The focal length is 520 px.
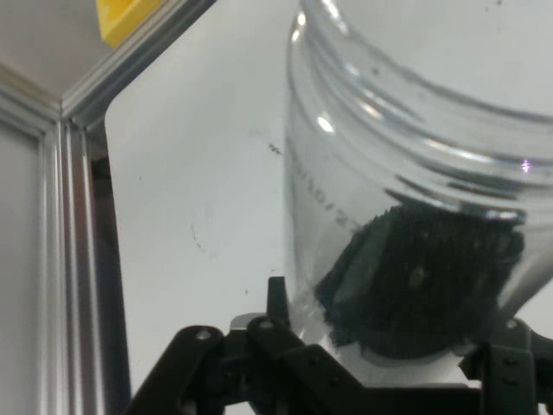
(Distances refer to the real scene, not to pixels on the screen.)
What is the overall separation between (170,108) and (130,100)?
0.307 ft

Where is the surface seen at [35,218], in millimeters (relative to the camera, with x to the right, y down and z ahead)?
(-344, 16, 754)

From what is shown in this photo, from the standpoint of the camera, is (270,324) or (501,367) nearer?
(501,367)

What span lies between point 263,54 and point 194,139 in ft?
0.383

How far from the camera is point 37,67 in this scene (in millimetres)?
935

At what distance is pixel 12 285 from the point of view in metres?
0.662

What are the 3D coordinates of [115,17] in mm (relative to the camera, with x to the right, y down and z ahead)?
(-255, -300, 833)

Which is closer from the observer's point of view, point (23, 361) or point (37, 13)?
point (23, 361)

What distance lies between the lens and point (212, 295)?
46.2 centimetres

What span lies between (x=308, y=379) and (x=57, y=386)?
549mm

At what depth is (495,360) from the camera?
0.382 feet

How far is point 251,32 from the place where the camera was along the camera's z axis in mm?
583

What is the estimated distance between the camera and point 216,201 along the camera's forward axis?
50.8 centimetres

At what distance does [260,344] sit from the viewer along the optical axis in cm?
12.4

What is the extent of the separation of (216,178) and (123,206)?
5.54 inches

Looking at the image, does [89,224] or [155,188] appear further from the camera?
[89,224]

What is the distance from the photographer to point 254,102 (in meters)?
0.533
